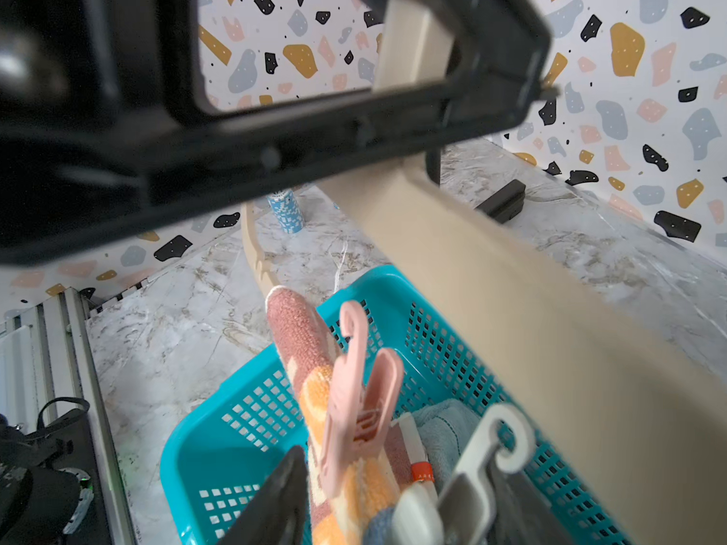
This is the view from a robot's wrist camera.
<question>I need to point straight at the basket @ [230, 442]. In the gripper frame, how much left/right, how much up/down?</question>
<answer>left 155 millimeters; down 174 millimeters</answer>
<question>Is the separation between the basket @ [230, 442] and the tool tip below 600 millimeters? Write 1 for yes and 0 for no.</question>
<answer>1</answer>
